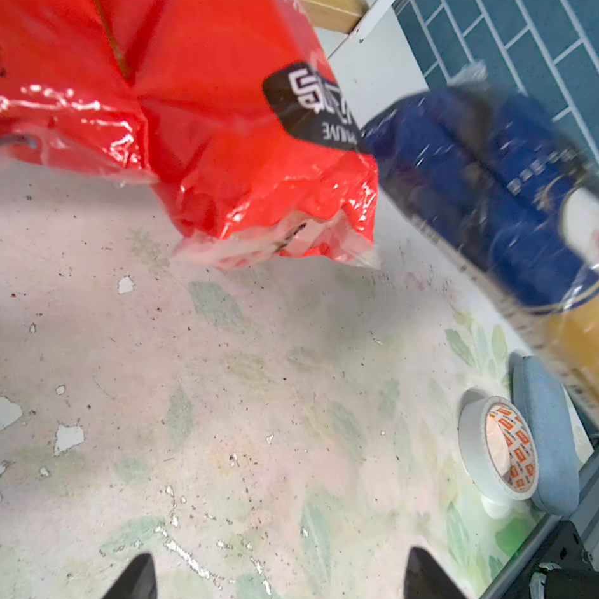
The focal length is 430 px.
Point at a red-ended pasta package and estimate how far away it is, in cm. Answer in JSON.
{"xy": [233, 123], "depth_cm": 11.2}
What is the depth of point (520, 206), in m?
0.160
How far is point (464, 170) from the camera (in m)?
0.169
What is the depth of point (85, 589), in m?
0.213
